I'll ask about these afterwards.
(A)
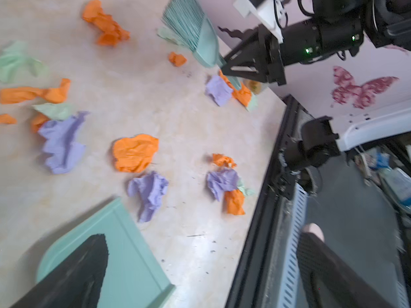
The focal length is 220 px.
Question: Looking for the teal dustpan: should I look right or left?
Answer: Left.

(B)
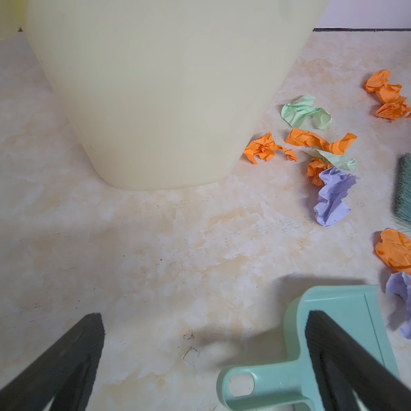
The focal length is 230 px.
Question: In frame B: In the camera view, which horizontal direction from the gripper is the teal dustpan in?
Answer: Right.

